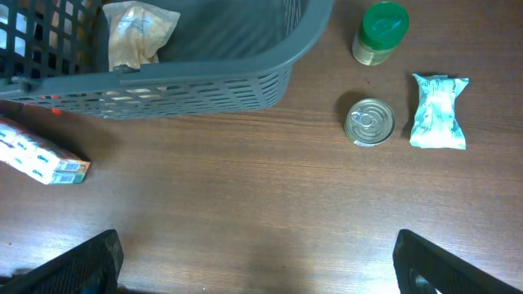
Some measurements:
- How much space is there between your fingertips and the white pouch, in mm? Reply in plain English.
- The gap is 440 mm.
